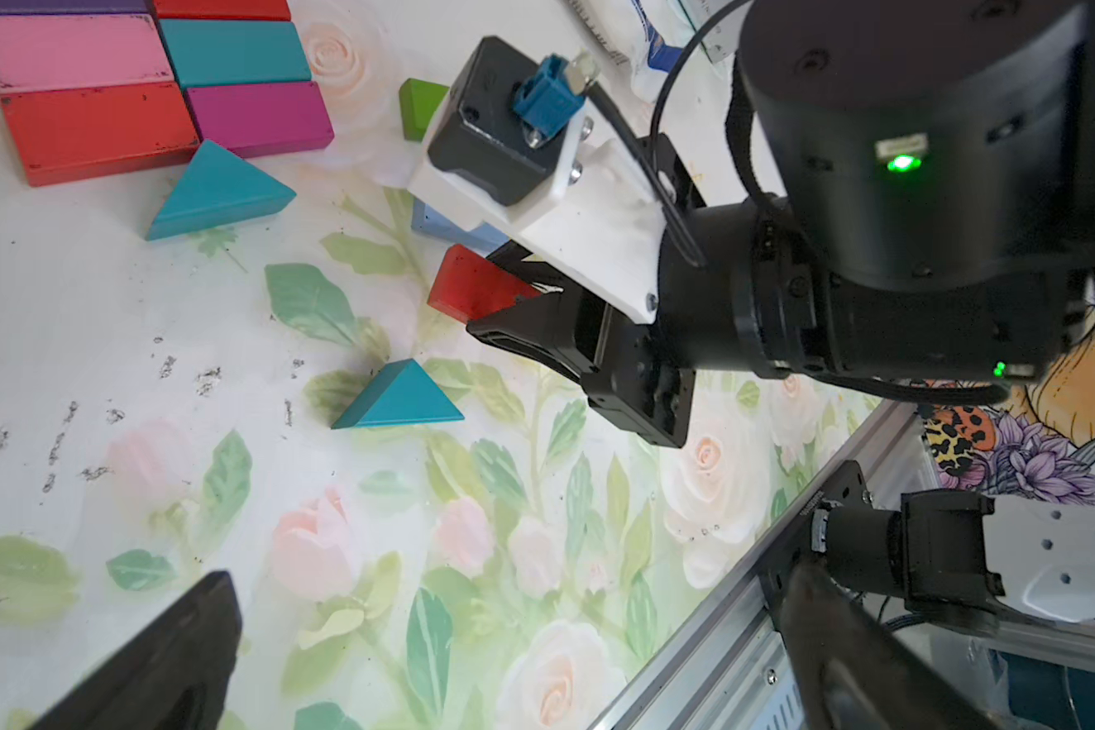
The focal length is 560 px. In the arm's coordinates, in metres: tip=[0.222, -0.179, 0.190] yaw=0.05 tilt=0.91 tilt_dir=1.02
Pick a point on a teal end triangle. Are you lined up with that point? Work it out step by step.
Teal end triangle: at (224, 190)
Spot straight below the gripper: (264, 503)
Offset right in the image ≈ -0.032 m
Offset up in the image ≈ 0.119 m
Image right, in the arm's axes = (cos(yaw), sin(yaw)) = (cos(0.05), sin(0.05)) = (0.999, 0.050)
Image up, in the arm's axes = (-sin(yaw), cos(yaw)) = (-0.050, 0.999)
Move = offset right × image right + offset up × image up = -0.032 × (0.999, 0.050) + 0.119 × (-0.050, 0.999) = (-0.038, 0.117) m
Goal = tip + move = (0.222, -0.179) + (-0.038, 0.117) = (0.184, -0.062) m
Length of the move = √((-0.038)² + 0.117²) = 0.123 m
Lined up (within 0.02 m)? 0.123 ≥ 0.02, so no
